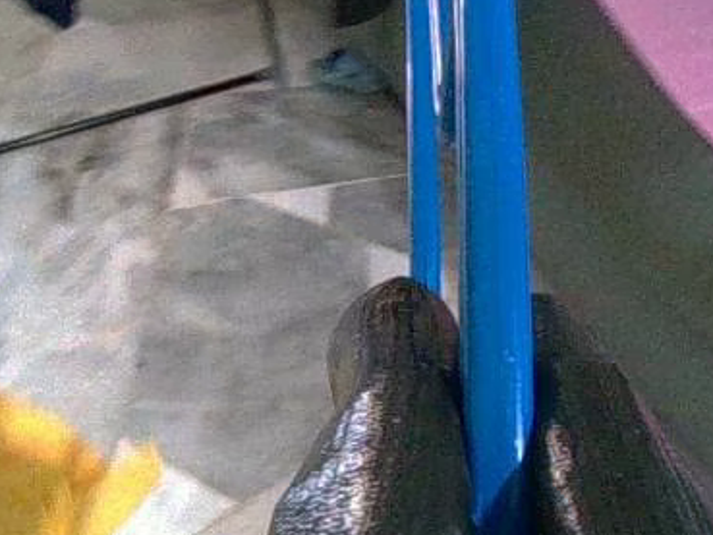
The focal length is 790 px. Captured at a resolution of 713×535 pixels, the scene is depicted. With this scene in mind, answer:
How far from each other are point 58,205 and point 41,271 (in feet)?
0.463

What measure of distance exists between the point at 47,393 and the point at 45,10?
452 millimetres

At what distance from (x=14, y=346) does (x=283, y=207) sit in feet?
1.412

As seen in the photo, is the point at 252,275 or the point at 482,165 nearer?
the point at 482,165

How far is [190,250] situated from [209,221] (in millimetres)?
68

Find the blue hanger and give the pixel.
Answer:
[472, 89]

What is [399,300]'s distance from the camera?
0.083m

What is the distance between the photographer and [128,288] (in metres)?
1.101

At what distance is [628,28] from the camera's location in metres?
0.747

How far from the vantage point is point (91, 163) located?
4.274ft

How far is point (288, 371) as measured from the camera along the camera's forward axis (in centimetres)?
100.5

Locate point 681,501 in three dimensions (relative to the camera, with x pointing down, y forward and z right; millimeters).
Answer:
(18, 58, 25)

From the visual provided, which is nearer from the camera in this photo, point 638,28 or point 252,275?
point 638,28

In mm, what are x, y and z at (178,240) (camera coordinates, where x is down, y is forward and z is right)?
(-39, 1175, -260)

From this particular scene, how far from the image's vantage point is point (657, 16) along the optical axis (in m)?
0.760

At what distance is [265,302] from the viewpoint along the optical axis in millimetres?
1089

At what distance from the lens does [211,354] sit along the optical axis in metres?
1.020

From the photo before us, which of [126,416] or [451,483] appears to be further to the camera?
[126,416]
